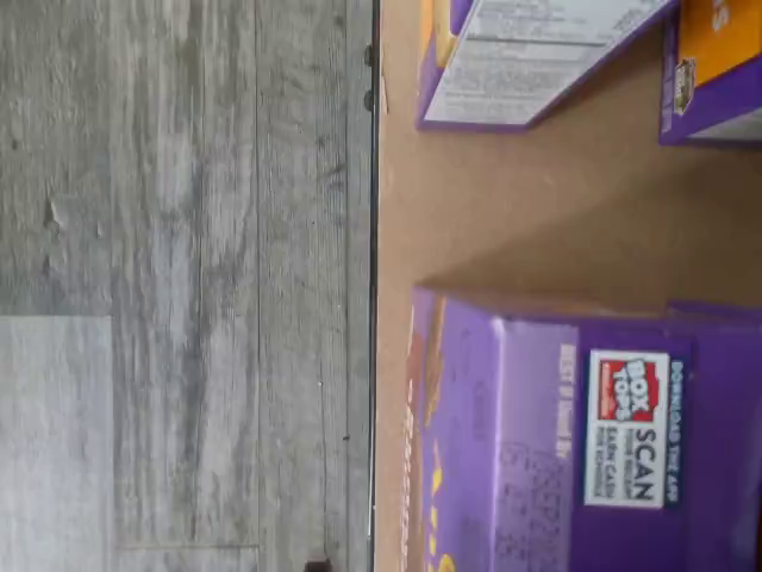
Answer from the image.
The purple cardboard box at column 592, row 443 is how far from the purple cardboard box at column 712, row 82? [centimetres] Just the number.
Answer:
20.1
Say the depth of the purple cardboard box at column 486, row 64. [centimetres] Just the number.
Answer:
20.8
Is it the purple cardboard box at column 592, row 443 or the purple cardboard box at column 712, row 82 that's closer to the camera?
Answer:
purple cardboard box at column 592, row 443
